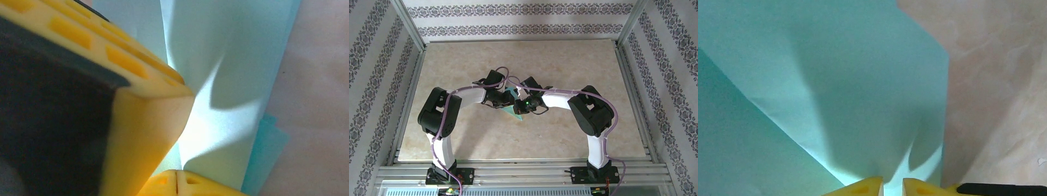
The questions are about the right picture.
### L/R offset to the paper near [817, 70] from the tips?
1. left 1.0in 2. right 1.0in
1.

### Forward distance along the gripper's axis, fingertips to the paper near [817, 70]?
0.3in.

